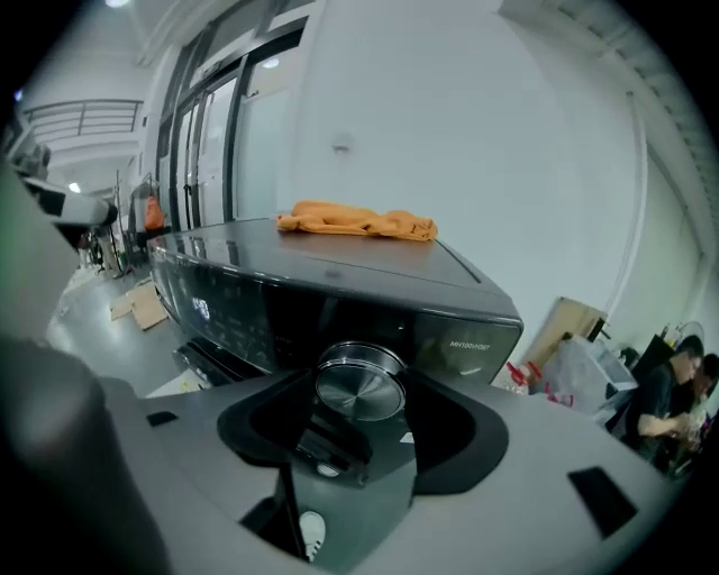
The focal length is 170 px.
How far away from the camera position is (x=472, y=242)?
705 millimetres

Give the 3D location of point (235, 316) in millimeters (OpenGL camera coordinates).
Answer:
(-107, -26, -129)

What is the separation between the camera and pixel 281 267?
0.11m

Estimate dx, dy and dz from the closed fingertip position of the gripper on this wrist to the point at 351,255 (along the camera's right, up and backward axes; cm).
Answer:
(0.1, 8.2, -4.6)

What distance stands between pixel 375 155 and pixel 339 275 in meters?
0.85

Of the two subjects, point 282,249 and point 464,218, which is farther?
point 464,218

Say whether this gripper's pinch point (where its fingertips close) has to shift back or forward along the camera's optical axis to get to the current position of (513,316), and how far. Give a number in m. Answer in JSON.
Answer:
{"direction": "back", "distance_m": 0.018}

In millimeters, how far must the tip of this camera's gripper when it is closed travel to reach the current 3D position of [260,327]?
76

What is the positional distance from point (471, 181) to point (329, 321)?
879 millimetres

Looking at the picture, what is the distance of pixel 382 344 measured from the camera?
107 mm

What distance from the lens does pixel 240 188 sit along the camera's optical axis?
52.65 inches

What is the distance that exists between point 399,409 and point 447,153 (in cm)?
91.7

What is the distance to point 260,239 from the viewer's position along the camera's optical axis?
0.19 metres

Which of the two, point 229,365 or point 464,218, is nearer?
point 229,365

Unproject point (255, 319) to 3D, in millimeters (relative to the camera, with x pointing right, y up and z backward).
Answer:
(-81, -26, -123)

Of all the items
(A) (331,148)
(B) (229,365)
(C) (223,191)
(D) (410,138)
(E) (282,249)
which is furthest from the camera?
(C) (223,191)

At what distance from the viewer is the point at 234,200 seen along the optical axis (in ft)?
4.58

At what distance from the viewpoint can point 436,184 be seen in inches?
26.02

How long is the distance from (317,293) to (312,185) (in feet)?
3.07

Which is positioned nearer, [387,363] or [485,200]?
[387,363]

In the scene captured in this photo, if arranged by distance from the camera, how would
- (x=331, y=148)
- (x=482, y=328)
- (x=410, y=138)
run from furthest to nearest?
(x=331, y=148)
(x=410, y=138)
(x=482, y=328)

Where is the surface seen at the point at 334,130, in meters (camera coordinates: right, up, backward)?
(-0.117, 0.795, -0.680)

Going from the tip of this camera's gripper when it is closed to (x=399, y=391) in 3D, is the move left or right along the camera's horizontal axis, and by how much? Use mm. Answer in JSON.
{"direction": "right", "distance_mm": 33}

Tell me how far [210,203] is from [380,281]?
94.59 inches

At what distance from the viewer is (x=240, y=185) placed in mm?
1327

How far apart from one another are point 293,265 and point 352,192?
0.82 metres

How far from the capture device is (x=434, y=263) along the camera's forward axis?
0.16 m
